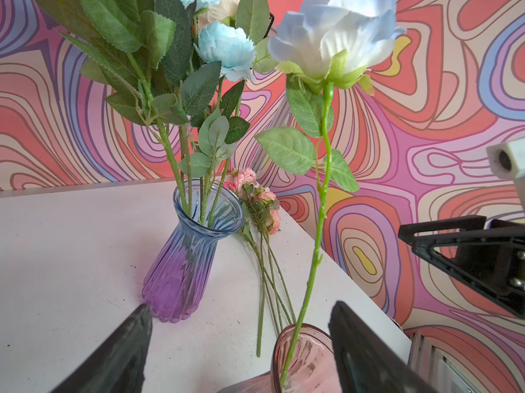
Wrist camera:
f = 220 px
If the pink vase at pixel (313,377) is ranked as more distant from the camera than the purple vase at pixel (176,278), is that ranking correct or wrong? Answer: Wrong.
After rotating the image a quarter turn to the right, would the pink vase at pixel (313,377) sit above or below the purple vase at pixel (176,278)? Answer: Below.
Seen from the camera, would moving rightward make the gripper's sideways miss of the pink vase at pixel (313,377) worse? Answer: No.
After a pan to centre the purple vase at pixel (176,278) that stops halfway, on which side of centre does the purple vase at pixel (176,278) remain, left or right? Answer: Left.
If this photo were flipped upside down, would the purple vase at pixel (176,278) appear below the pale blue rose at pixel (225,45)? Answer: No.
